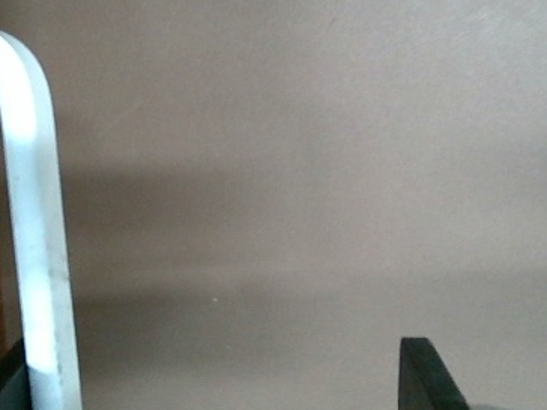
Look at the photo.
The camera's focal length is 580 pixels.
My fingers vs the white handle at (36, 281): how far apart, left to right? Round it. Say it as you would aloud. Left: four centimetres
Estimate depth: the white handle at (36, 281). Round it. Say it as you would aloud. Thirteen centimetres
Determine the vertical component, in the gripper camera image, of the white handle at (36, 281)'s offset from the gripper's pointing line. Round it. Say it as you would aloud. Up: four centimetres
